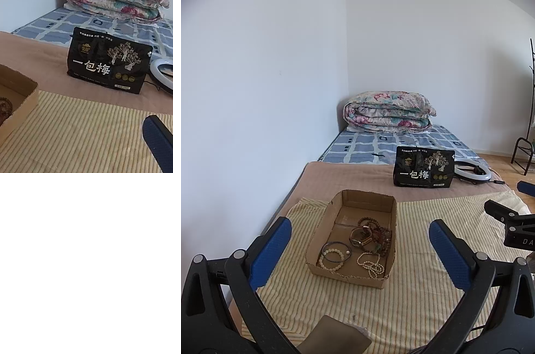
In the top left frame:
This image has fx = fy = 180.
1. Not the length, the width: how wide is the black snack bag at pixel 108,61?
15.0 cm
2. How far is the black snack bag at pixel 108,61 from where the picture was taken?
51.1 cm
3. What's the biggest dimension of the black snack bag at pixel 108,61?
24.3 cm
